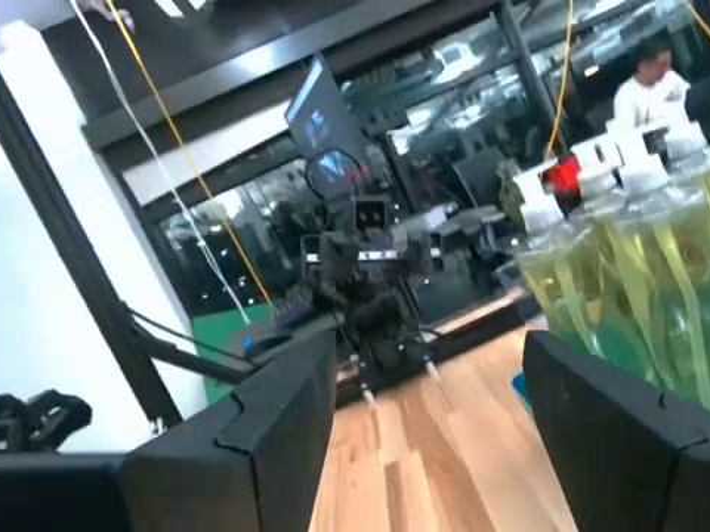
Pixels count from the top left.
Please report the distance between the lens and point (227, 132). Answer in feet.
12.0
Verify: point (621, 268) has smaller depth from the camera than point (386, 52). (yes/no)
Yes
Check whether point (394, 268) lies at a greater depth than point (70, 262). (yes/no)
No
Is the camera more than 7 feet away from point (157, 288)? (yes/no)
Yes
